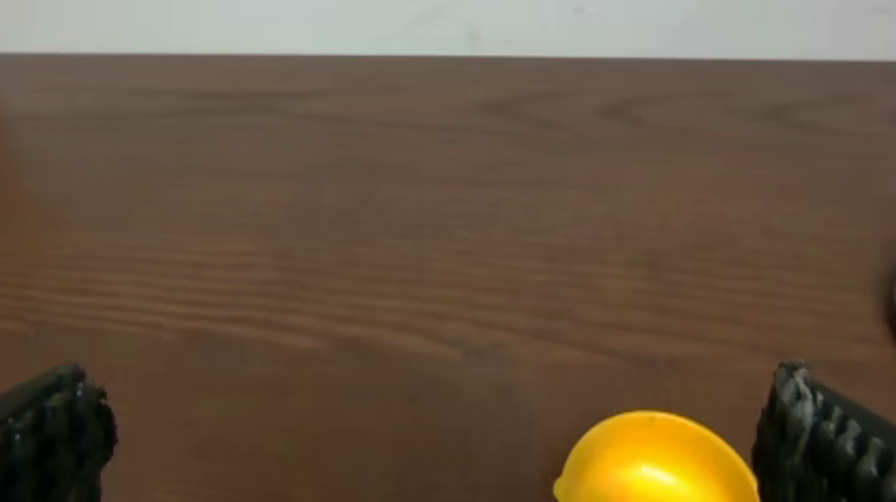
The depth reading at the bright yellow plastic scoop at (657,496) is 23.3 centimeters.
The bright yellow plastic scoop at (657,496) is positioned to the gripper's right.
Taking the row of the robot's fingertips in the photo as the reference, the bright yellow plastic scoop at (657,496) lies below it.
